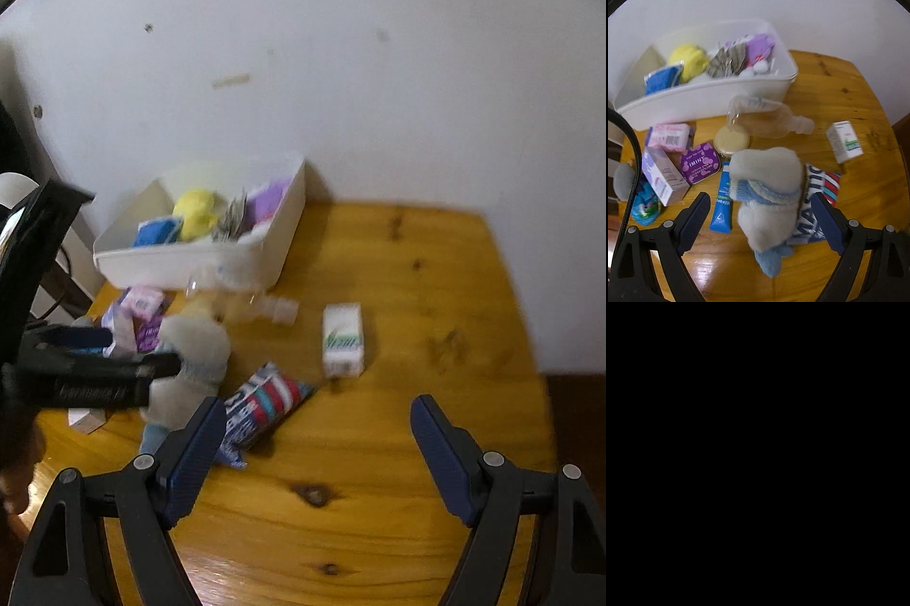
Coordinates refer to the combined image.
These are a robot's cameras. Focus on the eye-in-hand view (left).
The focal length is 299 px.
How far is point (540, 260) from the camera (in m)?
0.516
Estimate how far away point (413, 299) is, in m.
0.335
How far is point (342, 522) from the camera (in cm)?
20.3
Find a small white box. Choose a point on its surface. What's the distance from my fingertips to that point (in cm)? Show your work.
Where the fingertips would meet: pixel (320, 398), depth ≈ 12.9 cm
Small white box: pixel (342, 340), depth ≈ 27.6 cm
Forward = object depth − fingertip depth = 27.6 − 12.9 = 14.7 cm
Right of the fingertips ≈ 2.2 cm
Down from the fingertips ≈ -1.4 cm
Distance = √(forward² + right² + down²) = √(14.7² + 2.2² + (-1.4)²) = 14.9 cm
